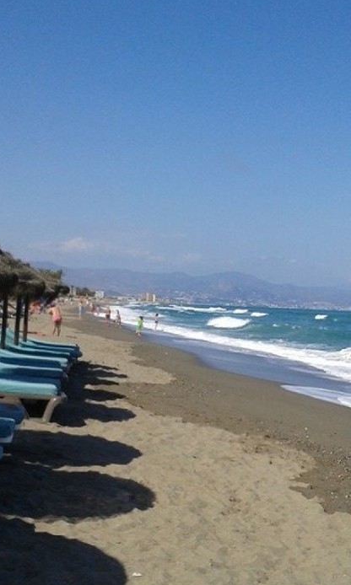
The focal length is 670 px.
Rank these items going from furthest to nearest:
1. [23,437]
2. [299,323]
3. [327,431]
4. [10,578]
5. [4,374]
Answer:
1. [299,323]
2. [327,431]
3. [4,374]
4. [23,437]
5. [10,578]

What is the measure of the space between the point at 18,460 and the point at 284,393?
9556 millimetres

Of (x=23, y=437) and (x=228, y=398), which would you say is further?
(x=228, y=398)

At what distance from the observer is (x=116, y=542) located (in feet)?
16.0

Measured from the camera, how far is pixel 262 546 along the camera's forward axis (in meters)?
5.33

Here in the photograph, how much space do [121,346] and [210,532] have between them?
17899 mm

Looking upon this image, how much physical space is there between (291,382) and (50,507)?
13.3 m

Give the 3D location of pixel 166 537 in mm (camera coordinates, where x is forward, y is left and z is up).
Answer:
(5181, 69, -1926)

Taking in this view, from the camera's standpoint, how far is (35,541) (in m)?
4.65

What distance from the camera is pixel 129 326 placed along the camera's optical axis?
40397mm

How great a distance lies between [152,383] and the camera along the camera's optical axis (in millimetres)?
13965

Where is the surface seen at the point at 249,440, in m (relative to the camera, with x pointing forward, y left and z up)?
(9.19, -1.03, -2.06)

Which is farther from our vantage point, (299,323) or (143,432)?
(299,323)

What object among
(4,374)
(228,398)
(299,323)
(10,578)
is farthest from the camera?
(299,323)

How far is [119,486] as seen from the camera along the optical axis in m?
6.22

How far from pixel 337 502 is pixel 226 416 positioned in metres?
4.26

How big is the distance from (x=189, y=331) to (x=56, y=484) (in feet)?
118

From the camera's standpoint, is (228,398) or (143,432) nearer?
(143,432)

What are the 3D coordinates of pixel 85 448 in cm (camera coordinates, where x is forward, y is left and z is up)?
(742, 100, -174)

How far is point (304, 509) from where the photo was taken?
6404mm

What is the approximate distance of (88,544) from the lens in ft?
15.6

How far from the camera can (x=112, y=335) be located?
95.3 feet

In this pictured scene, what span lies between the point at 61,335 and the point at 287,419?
14.9 metres
